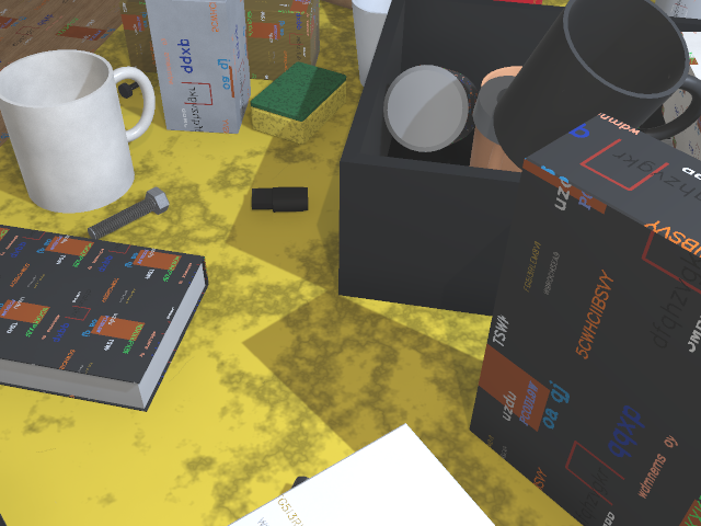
**Question:** How far away from the viewer does the mug seen at (x=577, y=94) sit?
**Answer:** 46.8 cm.

**Question:** Which is nearer to us in this shot, the sponge seen at (x=298, y=102) or the can seen at (x=429, y=107)?
**Answer:** The can.

**Question:** depth from camera for point (x=307, y=156)
**Answer:** 70.6 cm.

**Question:** Now determine: point (x=671, y=212) or point (x=555, y=457), which is farther from the camera?
**Answer:** Point (x=555, y=457).

**Question:** If you stretched a string from the mug seen at (x=577, y=94) straight to the sponge seen at (x=298, y=102), how long would it be?
**Answer:** 31.0 cm.

**Question:** Compute the depth of point (x=609, y=502) in camera coordinates.
**Answer:** 41.6 cm.

**Question:** How far does point (x=435, y=148) lie from the point of view of this shot?
**Answer:** 60.5 cm.

